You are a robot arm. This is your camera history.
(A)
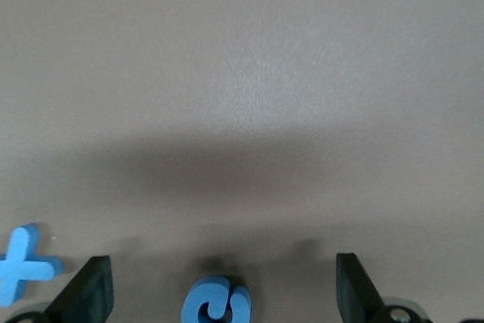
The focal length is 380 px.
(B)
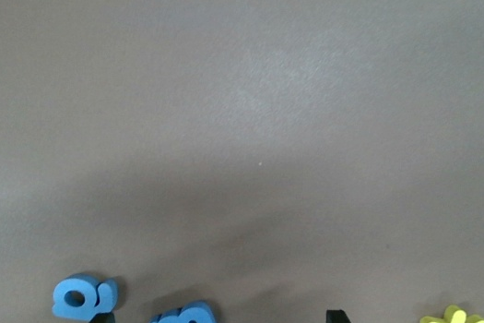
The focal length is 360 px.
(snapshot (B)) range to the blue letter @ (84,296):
20 centimetres
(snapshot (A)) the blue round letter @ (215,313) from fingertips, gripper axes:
0 centimetres to the left; 2 centimetres down; 0 centimetres back
